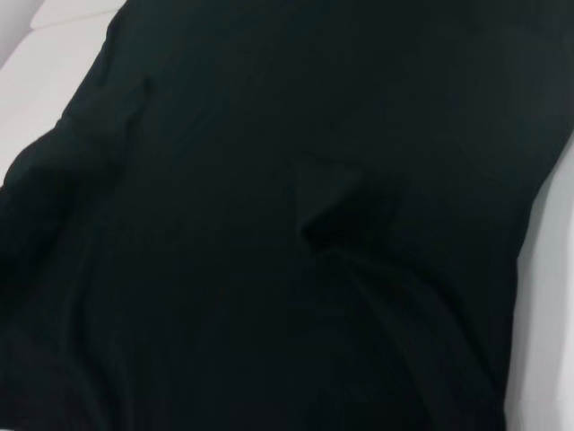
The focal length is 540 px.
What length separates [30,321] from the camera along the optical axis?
0.398 meters

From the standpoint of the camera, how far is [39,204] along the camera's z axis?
0.443 meters

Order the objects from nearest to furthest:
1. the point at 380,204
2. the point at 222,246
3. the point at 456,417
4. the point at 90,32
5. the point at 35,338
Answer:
the point at 456,417 < the point at 380,204 < the point at 222,246 < the point at 35,338 < the point at 90,32

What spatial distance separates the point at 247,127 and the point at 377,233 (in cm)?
14.1

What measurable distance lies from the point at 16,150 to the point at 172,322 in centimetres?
35.5

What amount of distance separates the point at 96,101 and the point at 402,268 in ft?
1.204

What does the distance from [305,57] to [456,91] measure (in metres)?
0.125

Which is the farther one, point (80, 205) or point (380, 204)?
point (80, 205)

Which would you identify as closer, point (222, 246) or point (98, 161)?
point (222, 246)

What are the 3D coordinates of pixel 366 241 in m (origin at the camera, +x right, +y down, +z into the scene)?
(0.037, 0.012, 0.275)

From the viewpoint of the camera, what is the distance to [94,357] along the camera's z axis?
13.49 inches

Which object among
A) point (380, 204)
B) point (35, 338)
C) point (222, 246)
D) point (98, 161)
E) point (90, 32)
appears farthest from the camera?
point (90, 32)

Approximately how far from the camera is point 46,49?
2.264ft

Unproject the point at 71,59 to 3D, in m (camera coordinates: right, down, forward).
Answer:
(-0.251, -0.179, 0.623)

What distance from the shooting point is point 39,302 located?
40.4cm

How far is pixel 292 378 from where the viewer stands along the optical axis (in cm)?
26.2

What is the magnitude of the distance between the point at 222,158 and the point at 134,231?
0.271ft

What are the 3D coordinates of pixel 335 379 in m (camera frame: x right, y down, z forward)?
(0.020, 0.074, 0.250)

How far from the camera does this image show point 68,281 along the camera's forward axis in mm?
397

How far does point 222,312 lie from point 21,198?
23.7 cm

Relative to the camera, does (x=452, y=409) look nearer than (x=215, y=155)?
Yes

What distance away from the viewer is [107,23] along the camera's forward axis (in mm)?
622

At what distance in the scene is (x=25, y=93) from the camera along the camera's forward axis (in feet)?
2.122
